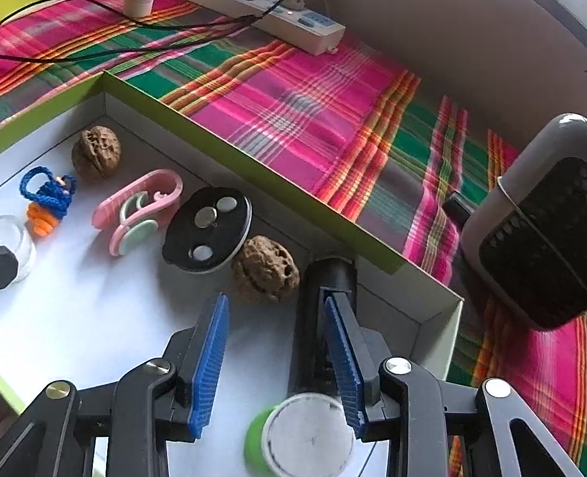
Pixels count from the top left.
Would the green-and-white jar at (300, 437) be farther from the viewpoint than the black disc at (207, 229)?
A: Yes
B: No
Answer: B
the depth at the surface at (186, 315)?
A: 0.70 metres
B: 0.24 metres
C: 0.14 metres
D: 0.41 metres
Answer: C
What's the straight distance from the green-and-white jar at (300, 437) over to the black disc at (207, 229)?
A: 0.23 metres
B: 0.15 metres
C: 0.09 metres
D: 0.06 metres
Answer: C
Give me the depth of the tray at (232, 151).
A: 0.16 metres
B: 0.11 metres
Answer: A
what depth is the surface at (128, 229) at
A: 0.21 metres
B: 0.09 metres
C: 0.14 metres
Answer: C
what depth is the surface at (34, 7) at
A: 0.24 metres
B: 0.50 metres
C: 0.12 metres
Answer: A
Does the surface at (561, 158) appear closer to the camera than the surface at (305, 401) in this picture?
A: No
B: Yes
Answer: A
